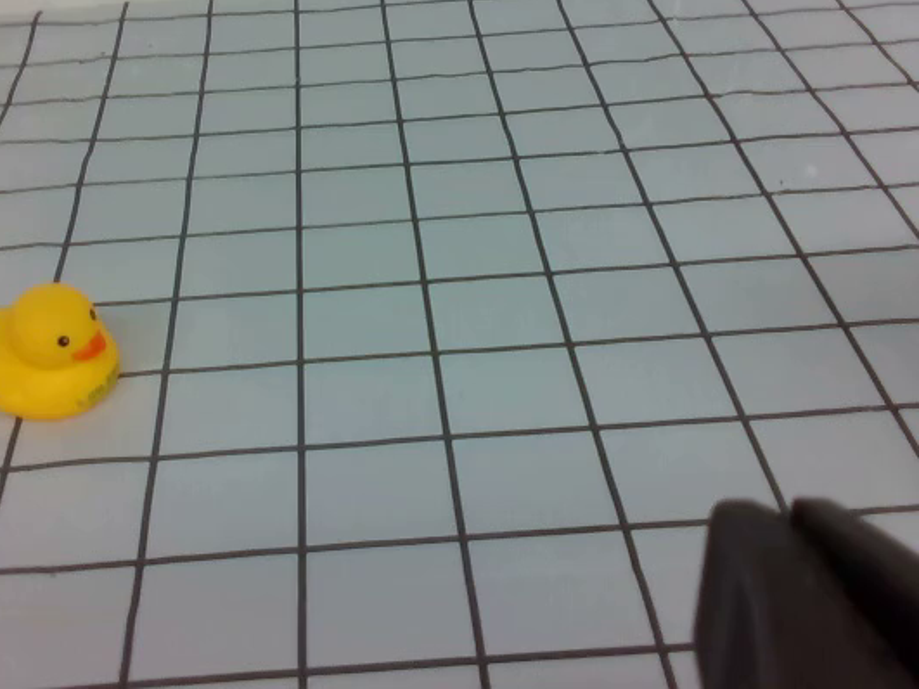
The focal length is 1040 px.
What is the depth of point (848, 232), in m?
0.39
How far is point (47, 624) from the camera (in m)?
0.28
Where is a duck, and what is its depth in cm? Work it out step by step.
Location: (47, 354)
Edges: (12, 304), (74, 414)
Size in pixels = √((74 − 12)² + (414 − 304)²) = 126 px
True size ≈ 3.9 cm
Distance from the camera = focal length × true size ÷ size in pixels = 1040 × 3.9 ÷ 126 = 32.2 cm
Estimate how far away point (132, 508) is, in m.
0.31
